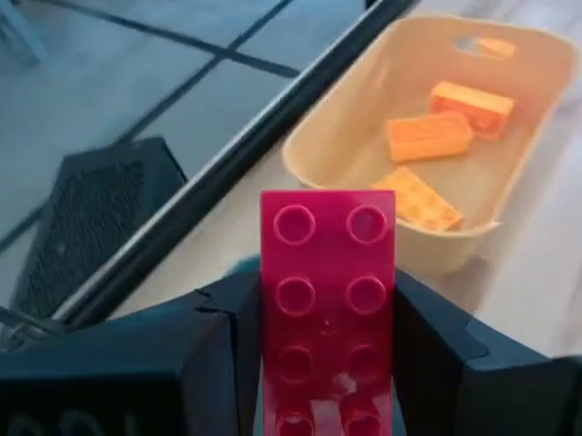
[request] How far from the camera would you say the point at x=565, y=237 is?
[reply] 281 millimetres.
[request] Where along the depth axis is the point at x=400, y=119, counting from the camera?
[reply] 340 millimetres.
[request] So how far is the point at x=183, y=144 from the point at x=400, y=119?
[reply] 1500 millimetres.
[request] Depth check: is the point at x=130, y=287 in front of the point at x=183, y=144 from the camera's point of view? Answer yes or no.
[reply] Yes.
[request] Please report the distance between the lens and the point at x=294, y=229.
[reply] 91 millimetres.
